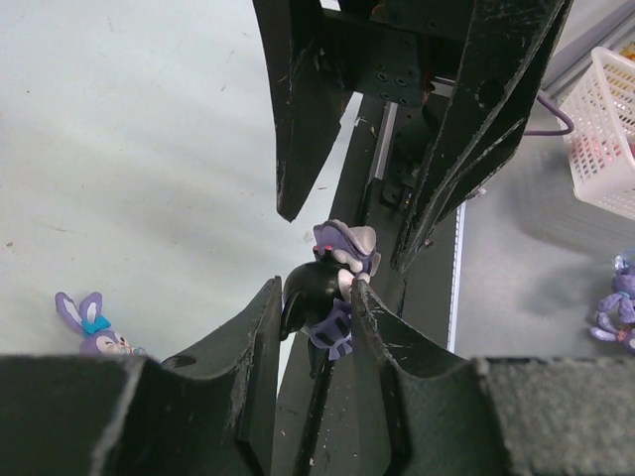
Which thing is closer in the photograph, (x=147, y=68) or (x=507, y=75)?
(x=507, y=75)

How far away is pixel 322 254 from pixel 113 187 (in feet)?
0.911

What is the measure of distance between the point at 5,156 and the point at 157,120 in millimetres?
136

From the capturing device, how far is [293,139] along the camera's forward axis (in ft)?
0.561

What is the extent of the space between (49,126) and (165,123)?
0.104 metres

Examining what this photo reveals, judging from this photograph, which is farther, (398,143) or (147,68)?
(398,143)

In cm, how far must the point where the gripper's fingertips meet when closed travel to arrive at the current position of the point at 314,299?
0.9

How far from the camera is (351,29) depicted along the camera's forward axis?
163mm

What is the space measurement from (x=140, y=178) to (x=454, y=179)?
31.7 cm

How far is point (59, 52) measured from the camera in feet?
1.306

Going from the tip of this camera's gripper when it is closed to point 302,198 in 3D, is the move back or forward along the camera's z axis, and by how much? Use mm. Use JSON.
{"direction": "forward", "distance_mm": 45}

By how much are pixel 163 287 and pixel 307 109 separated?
23.5 centimetres

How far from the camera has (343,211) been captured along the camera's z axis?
1.460ft

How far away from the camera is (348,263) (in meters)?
0.167

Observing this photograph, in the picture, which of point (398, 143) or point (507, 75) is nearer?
point (507, 75)

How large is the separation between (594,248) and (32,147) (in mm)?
708

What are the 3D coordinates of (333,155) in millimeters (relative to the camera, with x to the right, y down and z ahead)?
(16, -105, 472)

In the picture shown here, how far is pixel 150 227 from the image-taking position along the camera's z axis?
1.169ft

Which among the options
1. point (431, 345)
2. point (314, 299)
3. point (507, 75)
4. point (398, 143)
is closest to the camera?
point (431, 345)

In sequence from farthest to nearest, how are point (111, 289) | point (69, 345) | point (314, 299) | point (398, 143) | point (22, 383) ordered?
point (398, 143) → point (111, 289) → point (69, 345) → point (314, 299) → point (22, 383)

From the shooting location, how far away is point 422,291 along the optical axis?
42.9 centimetres

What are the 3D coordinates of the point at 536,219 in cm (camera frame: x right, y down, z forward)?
(30.7, -3.1, 54.9)

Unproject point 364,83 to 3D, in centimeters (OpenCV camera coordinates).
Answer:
(2.2, -7.9, 19.4)

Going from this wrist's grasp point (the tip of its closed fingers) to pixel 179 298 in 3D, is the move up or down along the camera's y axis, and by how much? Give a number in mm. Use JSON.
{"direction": "down", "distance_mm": 33}

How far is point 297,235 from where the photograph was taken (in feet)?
1.337

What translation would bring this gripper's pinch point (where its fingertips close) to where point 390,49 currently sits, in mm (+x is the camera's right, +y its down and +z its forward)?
(31, -99, 14)

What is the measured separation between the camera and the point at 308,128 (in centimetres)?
17.8
